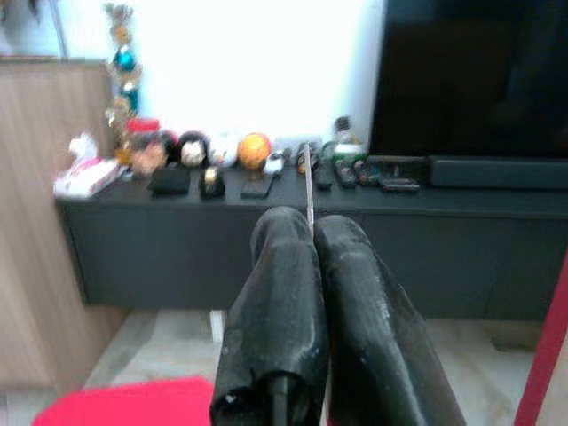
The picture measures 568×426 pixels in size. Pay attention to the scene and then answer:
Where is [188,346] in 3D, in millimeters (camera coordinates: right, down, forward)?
(-304, 452, 1167)

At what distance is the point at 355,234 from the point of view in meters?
0.08

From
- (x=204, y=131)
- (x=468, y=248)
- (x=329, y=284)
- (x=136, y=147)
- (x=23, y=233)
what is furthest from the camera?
(x=204, y=131)

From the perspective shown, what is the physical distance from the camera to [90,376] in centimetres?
104.0

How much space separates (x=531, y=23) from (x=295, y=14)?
0.60 metres

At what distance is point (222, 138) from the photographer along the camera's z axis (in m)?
1.12

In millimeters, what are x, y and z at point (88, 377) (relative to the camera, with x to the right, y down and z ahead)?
(-555, 487, 1027)

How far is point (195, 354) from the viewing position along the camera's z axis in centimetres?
113.7

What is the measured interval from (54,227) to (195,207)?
354mm

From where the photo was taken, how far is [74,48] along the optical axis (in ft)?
3.63

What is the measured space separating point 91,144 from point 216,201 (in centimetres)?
37.2

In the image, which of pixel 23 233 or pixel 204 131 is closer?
pixel 23 233

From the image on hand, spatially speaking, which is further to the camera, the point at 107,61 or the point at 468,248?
the point at 107,61

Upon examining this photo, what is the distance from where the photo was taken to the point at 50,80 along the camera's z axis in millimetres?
865

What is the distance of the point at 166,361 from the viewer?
1.11m

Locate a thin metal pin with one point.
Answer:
[308,190]

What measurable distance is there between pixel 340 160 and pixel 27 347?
3.222ft

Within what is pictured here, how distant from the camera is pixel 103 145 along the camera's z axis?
3.597 feet
